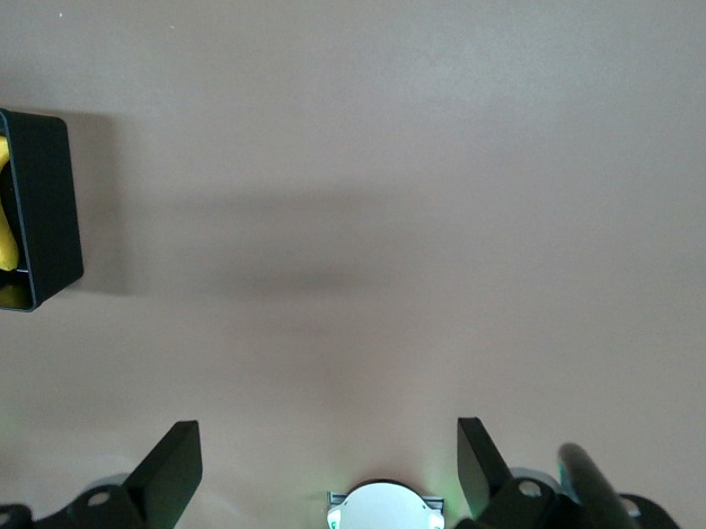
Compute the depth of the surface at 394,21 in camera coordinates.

Roughly 49.3 centimetres.

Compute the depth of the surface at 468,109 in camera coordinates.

Roughly 51.3 centimetres.

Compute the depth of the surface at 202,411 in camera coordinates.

Roughly 68.2 centimetres.

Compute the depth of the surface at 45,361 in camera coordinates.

Roughly 68.3 centimetres.

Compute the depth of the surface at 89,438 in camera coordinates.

Roughly 72.2 centimetres.

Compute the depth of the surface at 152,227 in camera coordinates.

Roughly 59.7 centimetres.

